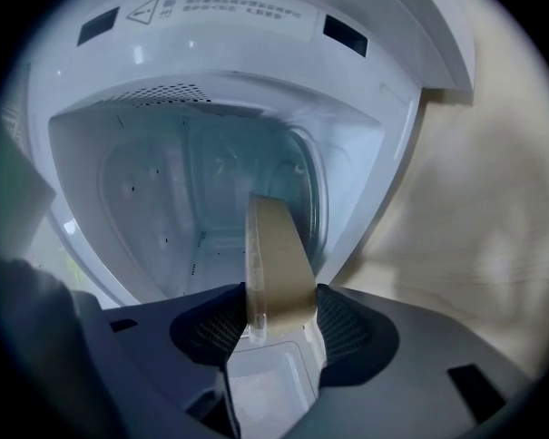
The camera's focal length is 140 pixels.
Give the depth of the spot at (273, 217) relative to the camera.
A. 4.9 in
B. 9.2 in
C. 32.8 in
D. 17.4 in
A
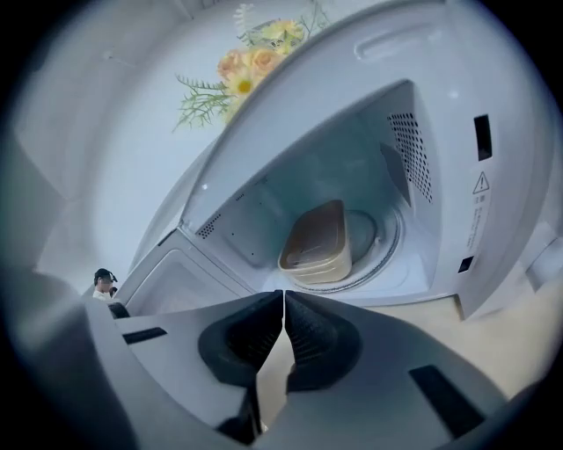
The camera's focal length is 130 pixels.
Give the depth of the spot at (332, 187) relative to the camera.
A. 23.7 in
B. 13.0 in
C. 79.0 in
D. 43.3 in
B
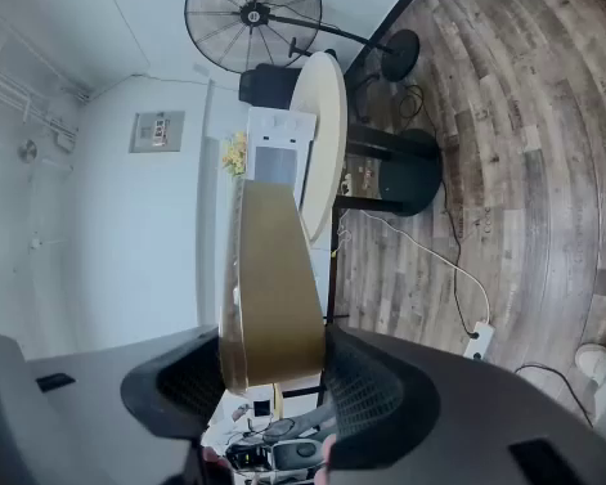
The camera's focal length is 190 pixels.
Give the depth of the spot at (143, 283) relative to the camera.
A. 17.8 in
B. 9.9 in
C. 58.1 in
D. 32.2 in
C
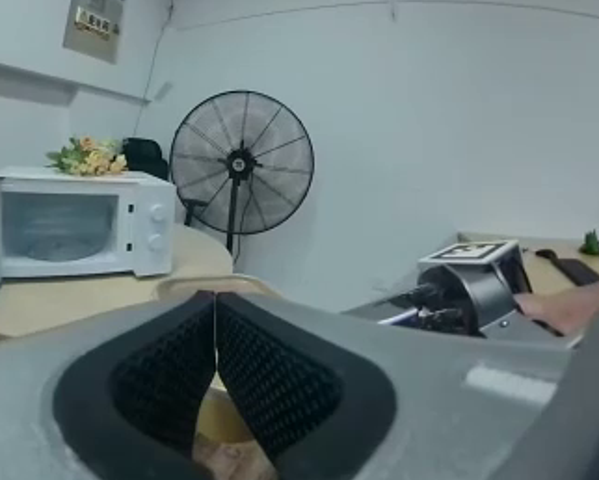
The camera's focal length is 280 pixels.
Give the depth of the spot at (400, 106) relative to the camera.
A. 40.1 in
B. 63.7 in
B
